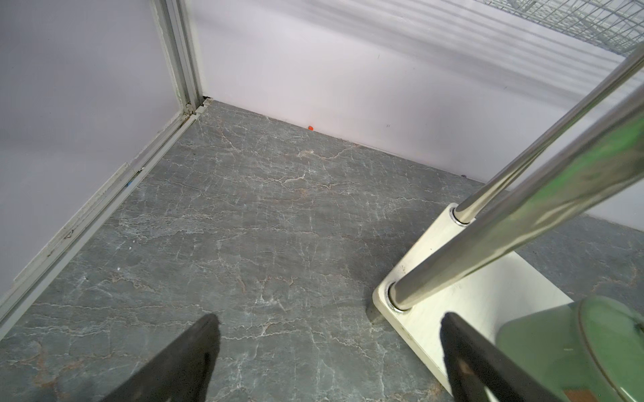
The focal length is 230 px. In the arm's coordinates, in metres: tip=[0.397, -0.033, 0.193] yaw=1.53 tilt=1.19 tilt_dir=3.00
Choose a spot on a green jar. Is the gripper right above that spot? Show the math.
Green jar: pixel (575, 345)
Where the gripper would land: (283, 370)
Offset right in the image ≈ 0.196 m
Offset up in the image ≈ 0.006 m
Image right, in the arm's axes = (cos(yaw), sin(yaw)) = (cos(1.53), sin(1.53)) = (0.041, 0.999)
Image up, in the arm's axes = (-sin(yaw), cos(yaw)) = (-0.999, 0.041)
Move = offset right × image right + offset up × image up = 0.196 × (0.041, 0.999) + 0.006 × (-0.999, 0.041) = (0.002, 0.196) m
Target = tip + move = (0.397, -0.033) + (0.002, 0.196) = (0.399, 0.163) m
Distance to move = √(0.002² + 0.196²) = 0.196 m
Lined up (within 0.02 m)? 0.196 ≥ 0.02, so no
